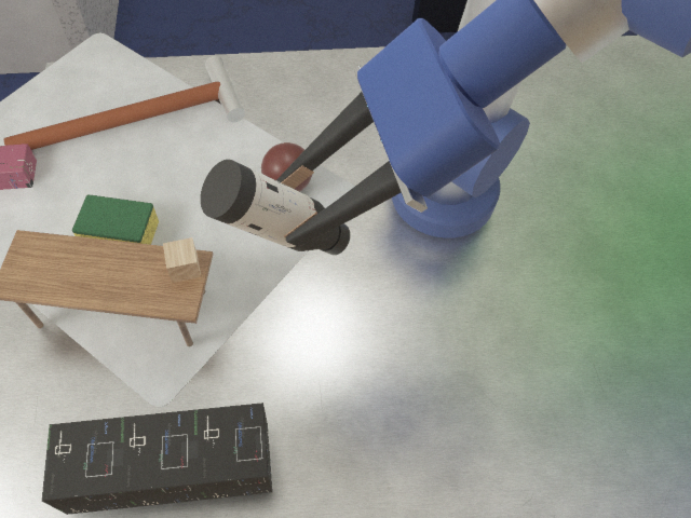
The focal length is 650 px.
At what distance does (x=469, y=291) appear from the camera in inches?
31.06

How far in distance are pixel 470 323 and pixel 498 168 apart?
18.1 centimetres

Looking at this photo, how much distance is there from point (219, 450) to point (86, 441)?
127 millimetres

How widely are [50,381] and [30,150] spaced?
0.323 meters

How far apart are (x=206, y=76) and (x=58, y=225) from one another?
314mm

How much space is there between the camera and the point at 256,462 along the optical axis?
604 millimetres

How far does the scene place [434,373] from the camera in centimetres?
73.4

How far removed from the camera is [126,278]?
680 millimetres

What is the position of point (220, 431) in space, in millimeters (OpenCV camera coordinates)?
(-119, 165, 617)

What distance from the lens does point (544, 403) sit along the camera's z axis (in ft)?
2.372

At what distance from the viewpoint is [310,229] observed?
49.3 cm

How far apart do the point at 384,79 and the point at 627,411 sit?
48.1cm

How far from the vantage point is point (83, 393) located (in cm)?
70.3

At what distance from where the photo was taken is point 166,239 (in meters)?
0.807

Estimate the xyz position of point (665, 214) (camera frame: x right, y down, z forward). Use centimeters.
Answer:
(41.0, -5.7, 86.0)

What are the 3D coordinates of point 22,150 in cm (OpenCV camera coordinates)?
(-42.1, -14.1, 82.5)

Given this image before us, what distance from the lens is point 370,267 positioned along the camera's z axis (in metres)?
0.801

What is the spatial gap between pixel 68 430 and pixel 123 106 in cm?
46.8
